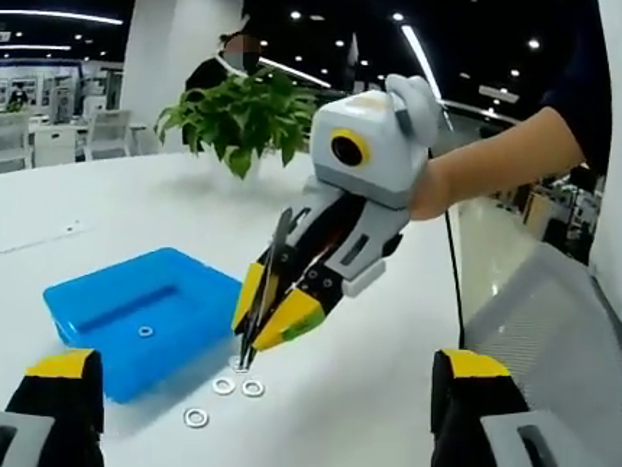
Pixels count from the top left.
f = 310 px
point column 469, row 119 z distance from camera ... 513.2 centimetres.
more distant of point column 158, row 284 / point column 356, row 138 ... Point column 158, row 284.
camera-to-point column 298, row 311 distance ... 17.8 centimetres.
